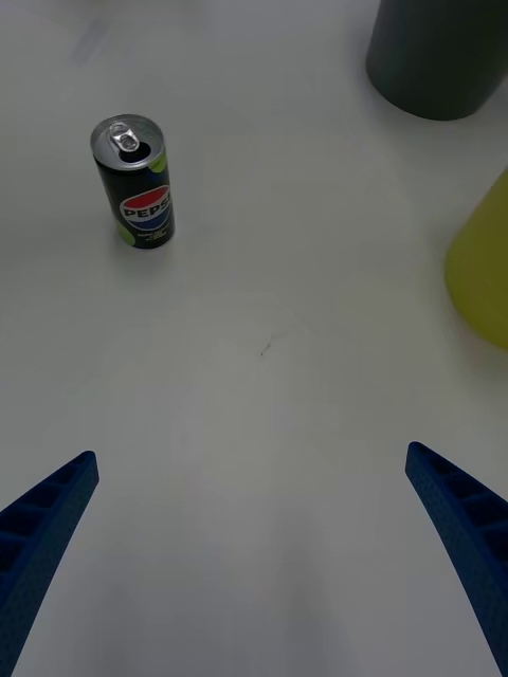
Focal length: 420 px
<question>How wide does the can near 137,182 measure?
1. 50 mm
2. 26 mm</question>
<answer>1.</answer>
